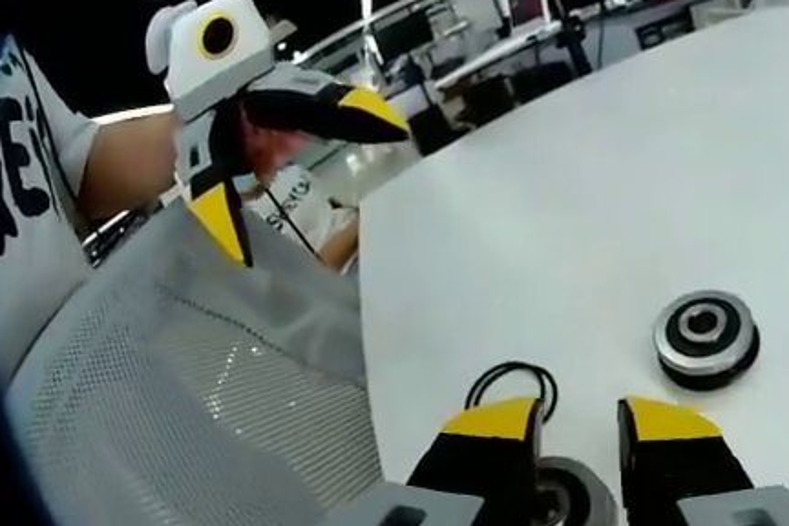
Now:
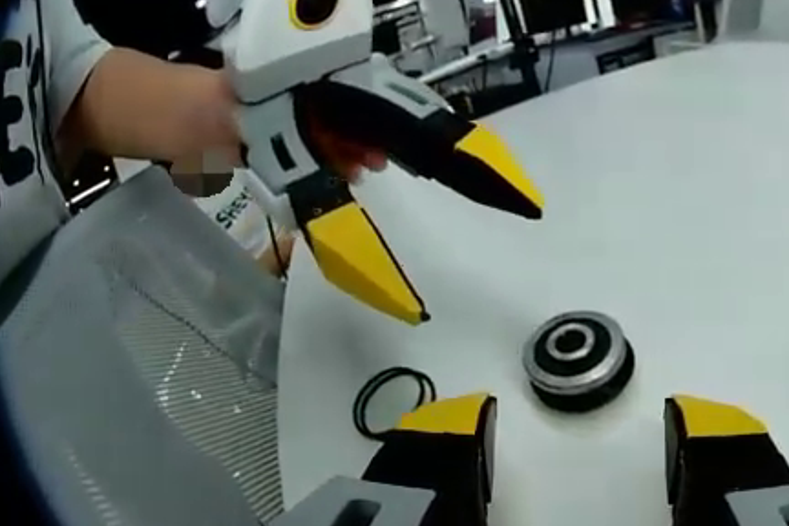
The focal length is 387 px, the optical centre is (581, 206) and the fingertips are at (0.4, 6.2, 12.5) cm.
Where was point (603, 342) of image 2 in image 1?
[734, 323]
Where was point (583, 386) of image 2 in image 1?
[715, 366]
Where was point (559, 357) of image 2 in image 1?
[692, 337]
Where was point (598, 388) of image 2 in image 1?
[728, 368]
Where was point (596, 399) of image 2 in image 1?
[724, 378]
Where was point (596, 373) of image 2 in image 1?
[727, 354]
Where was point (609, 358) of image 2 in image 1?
[739, 340]
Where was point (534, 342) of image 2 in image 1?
[664, 323]
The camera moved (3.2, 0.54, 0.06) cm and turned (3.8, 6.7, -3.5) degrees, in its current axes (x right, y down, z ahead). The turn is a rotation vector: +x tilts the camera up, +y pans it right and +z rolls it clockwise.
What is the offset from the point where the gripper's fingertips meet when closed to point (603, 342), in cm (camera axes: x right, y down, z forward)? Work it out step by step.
In image 1: (734, 323)
Lens distortion: too large to triangulate
Estimated depth ≈ 14.5 cm
Right of the camera ≈ 0.9 cm
Down from the camera ≈ 5.4 cm
Offset = (right, down, depth) − fingertips = (0.9, 5.4, 14.5) − (0.4, 6.2, 12.5) = (0.5, -0.8, 2.0) cm
Between the fingers? no
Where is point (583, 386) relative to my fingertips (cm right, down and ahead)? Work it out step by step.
In image 1: (715, 366)
Lens distortion: too large to triangulate
Estimated depth ≈ 13.1 cm
Right of the camera ≈ 0.1 cm
Down from the camera ≈ 6.6 cm
Offset = (right, down, depth) − fingertips = (0.1, 6.6, 13.1) − (0.4, 6.2, 12.5) = (-0.3, 0.4, 0.6) cm
Between the fingers? maybe
